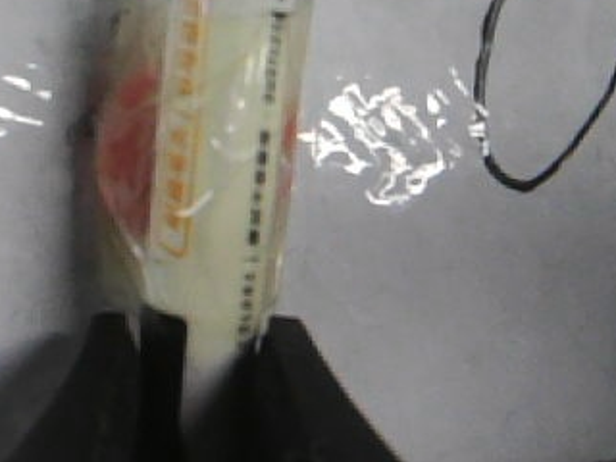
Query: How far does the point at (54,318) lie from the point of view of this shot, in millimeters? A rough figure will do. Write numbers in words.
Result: one hundred thirty millimetres
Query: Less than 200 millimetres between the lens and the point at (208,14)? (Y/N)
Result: Y
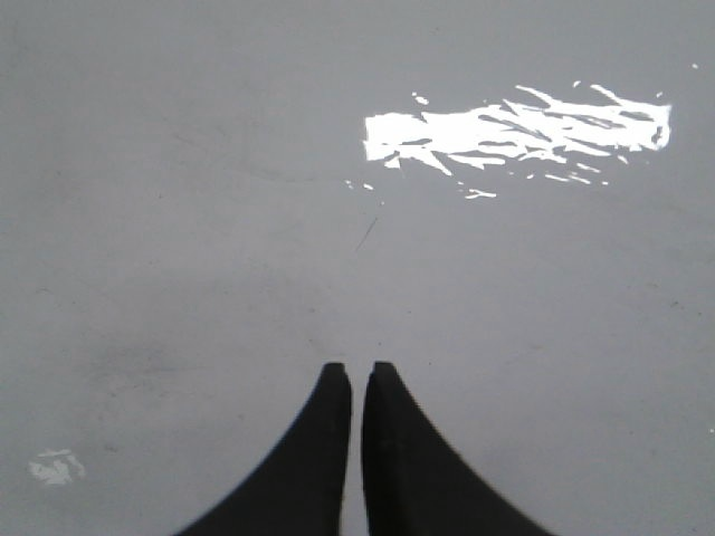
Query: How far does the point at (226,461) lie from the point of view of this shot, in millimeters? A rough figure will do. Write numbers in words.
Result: two hundred six millimetres
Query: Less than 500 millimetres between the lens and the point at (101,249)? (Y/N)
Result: Y
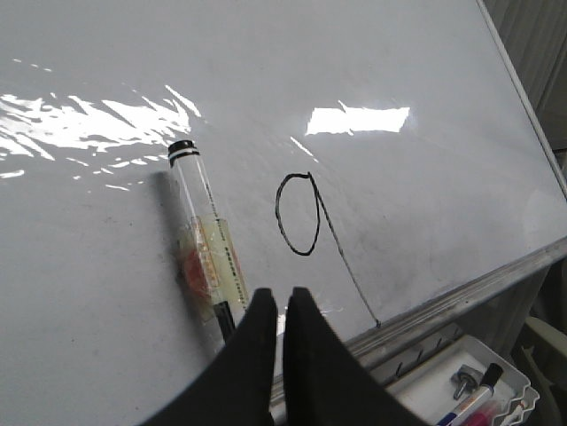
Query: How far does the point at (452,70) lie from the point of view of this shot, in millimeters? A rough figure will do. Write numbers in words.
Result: four hundred ninety-nine millimetres
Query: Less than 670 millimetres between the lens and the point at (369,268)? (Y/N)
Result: Y
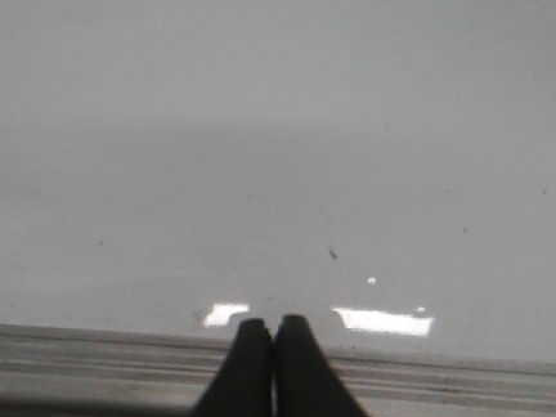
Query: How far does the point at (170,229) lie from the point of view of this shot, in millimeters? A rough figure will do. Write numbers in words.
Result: one hundred seventy-seven millimetres
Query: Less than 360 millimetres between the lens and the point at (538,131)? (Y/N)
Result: Y
